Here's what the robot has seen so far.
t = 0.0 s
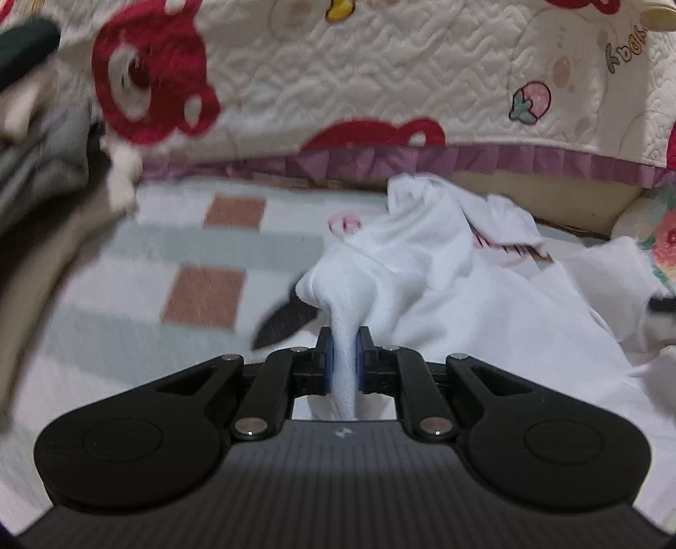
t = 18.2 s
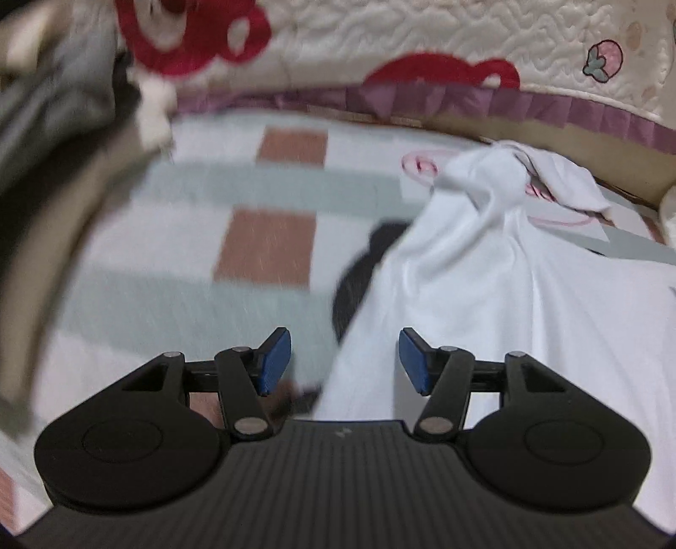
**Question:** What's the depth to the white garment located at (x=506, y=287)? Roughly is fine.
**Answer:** 21 cm.

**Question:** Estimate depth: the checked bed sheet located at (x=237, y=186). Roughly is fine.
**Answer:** 26 cm.

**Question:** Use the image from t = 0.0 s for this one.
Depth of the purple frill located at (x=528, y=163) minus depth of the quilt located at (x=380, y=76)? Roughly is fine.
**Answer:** 6 cm.

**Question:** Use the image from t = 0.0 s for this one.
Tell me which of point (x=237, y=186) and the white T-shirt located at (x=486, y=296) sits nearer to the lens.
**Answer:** The white T-shirt located at (x=486, y=296).

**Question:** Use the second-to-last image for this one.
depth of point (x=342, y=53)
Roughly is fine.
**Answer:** 32 cm.

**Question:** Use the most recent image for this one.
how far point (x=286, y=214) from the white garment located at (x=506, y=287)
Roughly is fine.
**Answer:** 18 cm.

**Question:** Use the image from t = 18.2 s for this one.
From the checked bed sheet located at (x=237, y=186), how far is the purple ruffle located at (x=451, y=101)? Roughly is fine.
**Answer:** 27 cm.

